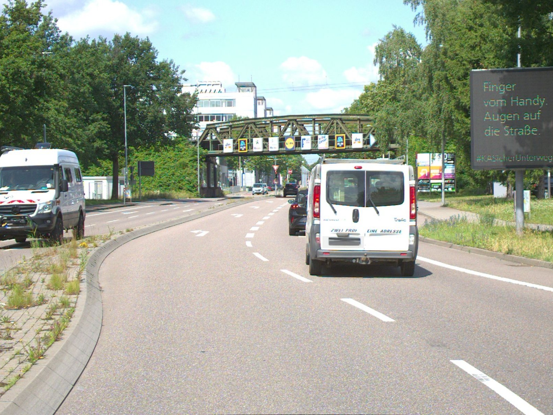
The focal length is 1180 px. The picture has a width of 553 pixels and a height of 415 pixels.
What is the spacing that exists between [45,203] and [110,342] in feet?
68.3

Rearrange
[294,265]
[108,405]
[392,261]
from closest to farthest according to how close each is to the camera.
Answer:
[108,405]
[392,261]
[294,265]

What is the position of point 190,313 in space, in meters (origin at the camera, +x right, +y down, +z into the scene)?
(-1.03, 1.27, 14.31)

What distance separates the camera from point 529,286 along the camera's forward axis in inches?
742

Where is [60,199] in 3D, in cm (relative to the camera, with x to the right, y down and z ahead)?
(-589, -23, 3243)

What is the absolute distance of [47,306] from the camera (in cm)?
1342

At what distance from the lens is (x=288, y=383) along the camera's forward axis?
30.4ft

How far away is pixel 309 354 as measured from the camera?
1088 centimetres

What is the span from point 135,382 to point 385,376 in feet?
6.61

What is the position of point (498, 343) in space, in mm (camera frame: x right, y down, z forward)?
(2212, 1343, 11790)

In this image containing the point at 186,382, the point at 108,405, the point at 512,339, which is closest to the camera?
the point at 108,405

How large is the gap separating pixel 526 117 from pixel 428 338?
20.8 m

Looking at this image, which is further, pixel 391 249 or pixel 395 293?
pixel 391 249

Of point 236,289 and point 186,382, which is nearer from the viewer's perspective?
point 186,382

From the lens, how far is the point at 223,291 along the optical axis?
1763cm

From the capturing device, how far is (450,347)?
11.5 m

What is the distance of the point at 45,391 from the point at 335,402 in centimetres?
207

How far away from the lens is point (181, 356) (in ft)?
35.3

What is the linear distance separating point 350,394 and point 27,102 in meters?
63.0

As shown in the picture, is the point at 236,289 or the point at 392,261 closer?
the point at 236,289

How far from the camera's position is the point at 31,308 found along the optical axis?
13134 mm

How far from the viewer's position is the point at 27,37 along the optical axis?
7090 centimetres

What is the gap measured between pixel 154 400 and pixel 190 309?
6244mm
